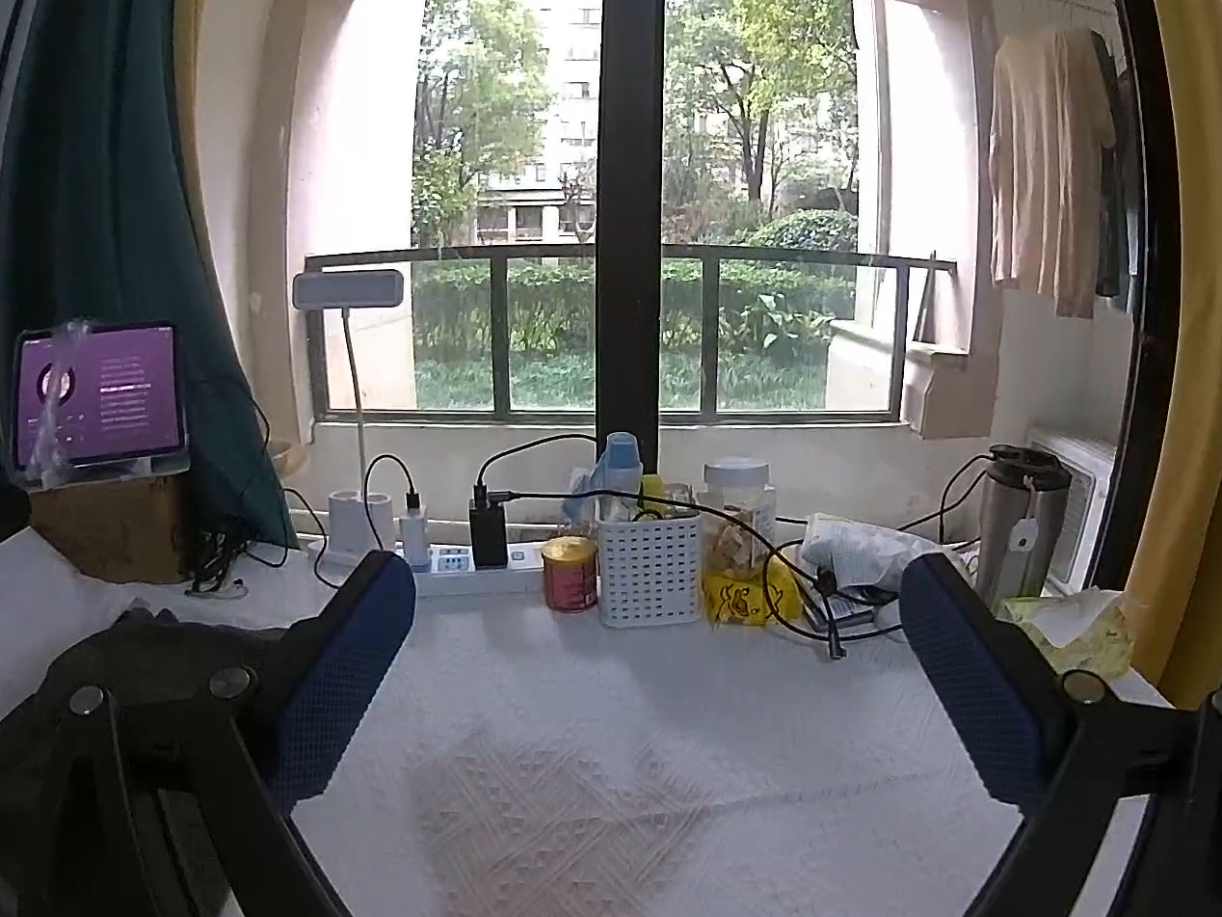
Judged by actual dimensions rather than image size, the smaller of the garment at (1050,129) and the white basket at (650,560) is the white basket.
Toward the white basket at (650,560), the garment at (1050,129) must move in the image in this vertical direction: down.
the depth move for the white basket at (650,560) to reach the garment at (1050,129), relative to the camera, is farther
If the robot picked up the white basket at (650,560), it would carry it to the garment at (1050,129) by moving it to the right in the frame.
